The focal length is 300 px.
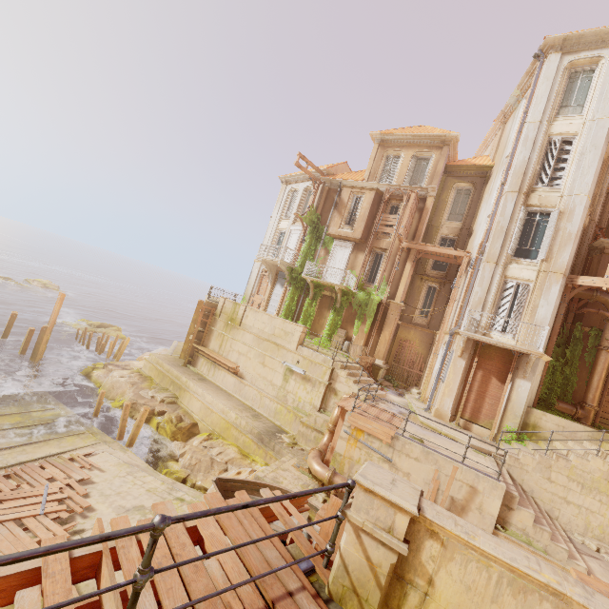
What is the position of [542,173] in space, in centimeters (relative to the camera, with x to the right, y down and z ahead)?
(1218, -668, 1555)

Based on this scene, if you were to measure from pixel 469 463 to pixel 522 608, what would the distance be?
9.38 metres

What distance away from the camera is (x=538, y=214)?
15.4 meters

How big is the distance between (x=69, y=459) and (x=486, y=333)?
2005 centimetres

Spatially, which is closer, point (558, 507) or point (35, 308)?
point (558, 507)

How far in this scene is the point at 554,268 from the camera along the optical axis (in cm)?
1428

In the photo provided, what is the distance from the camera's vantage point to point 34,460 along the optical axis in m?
12.4

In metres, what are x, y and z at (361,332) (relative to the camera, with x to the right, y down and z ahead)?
(4.04, 2.00, 21.70)

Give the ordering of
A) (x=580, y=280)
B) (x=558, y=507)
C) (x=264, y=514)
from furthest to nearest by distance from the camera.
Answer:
(x=580, y=280) → (x=558, y=507) → (x=264, y=514)

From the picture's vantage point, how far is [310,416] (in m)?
15.5

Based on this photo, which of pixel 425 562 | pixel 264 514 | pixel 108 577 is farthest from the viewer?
pixel 264 514

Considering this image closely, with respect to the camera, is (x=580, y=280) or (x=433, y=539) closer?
(x=433, y=539)

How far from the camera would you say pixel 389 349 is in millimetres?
22297

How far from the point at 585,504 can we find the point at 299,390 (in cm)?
1222

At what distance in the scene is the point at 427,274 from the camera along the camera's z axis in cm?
2255

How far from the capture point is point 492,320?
14.1m

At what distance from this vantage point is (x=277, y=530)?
34.0ft

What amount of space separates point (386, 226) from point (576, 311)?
40.6ft

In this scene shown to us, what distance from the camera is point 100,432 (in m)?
15.8

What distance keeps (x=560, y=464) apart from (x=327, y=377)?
981 cm

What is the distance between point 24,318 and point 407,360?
40.4 metres

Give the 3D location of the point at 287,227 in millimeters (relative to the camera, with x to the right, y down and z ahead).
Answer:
(-1488, -6843, 27203)
